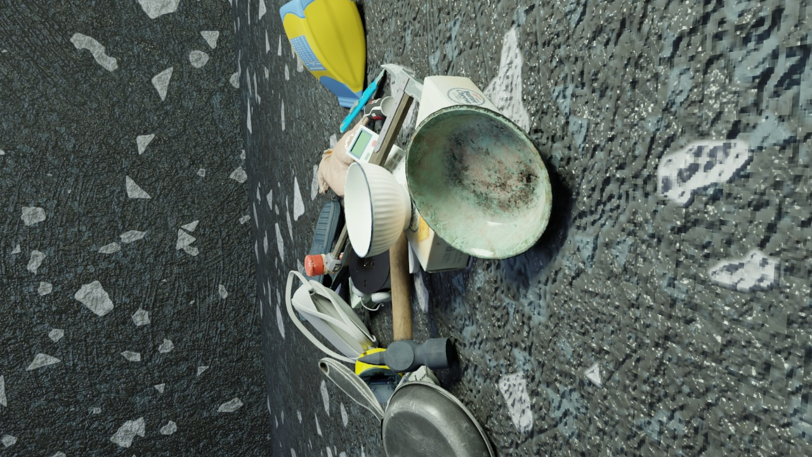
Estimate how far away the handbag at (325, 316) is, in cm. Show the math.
Edges: (289, 272), (367, 350)
True span ≈ 19.8 cm
Apparent span = √((367 - 289)² + (350 - 272)²) = 110 px
Focal length ≈ 580 px
Depth = focal length × true span / apparent span = 580 × 19.8 / 110 = 104.4 cm
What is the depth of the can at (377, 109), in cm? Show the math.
Edges: (364, 113), (395, 105)
True span ≈ 4.9 cm
Apparent span = √((395 - 364)² + (113 - 105)²) = 32 px
Depth = focal length × true span / apparent span = 580 × 4.9 / 32 = 88.8 cm
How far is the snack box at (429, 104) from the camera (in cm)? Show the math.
Edges: (461, 76), (443, 271)
True span ≈ 22.8 cm
Apparent span = √((461 - 443)² + (271 - 76)²) = 196 px
Depth = focal length × true span / apparent span = 580 × 22.8 / 196 = 67.5 cm
